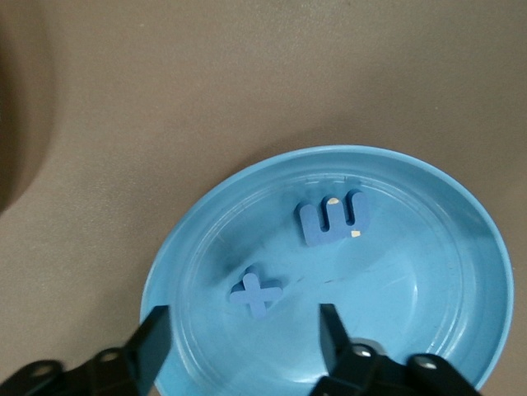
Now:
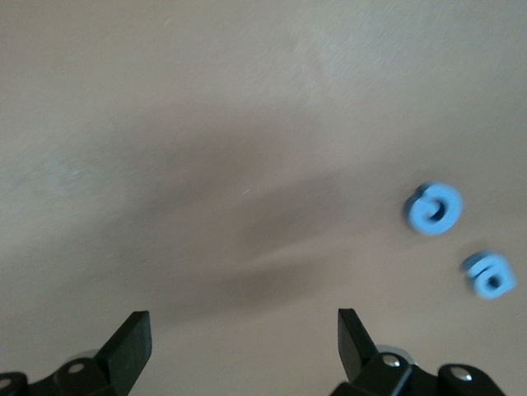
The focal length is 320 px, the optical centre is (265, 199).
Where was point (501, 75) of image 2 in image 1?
out of view
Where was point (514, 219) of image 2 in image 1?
out of view
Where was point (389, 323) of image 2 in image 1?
out of view
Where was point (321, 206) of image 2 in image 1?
out of view
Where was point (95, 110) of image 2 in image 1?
out of view
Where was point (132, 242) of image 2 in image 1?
out of view
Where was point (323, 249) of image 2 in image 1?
out of view
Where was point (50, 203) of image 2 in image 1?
out of view
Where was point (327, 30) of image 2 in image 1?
out of view
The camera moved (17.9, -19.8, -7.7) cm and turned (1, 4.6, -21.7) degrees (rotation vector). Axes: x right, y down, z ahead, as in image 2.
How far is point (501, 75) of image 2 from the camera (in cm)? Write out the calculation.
Match in image 1: out of view, so can't triangulate
Depth ≈ 18.5 cm
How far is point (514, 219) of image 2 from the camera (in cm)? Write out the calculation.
Match in image 1: out of view, so can't triangulate
Depth ≈ 21.0 cm
